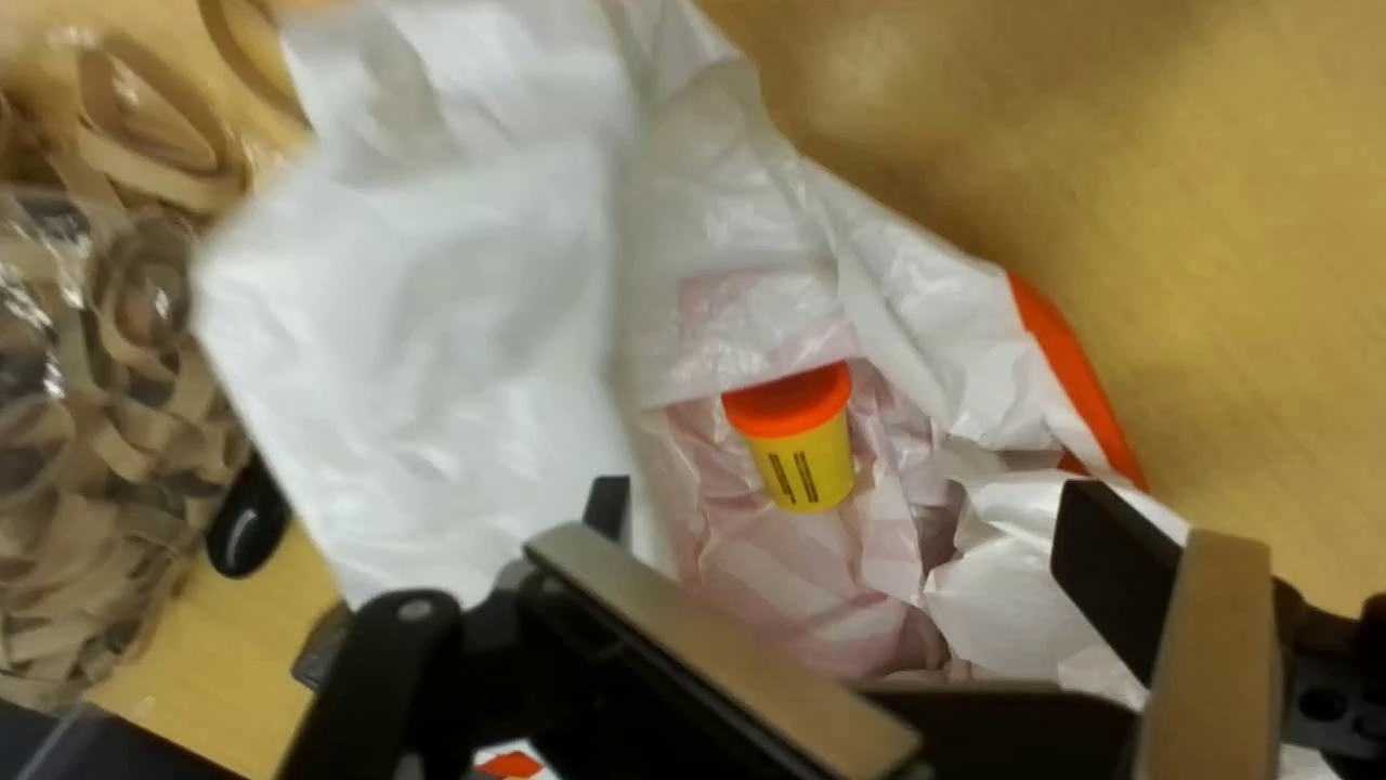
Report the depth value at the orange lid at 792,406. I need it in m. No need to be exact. 0.30 m.
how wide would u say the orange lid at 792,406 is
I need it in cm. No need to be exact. 2 cm.
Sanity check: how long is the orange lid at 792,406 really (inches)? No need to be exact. 2 in.
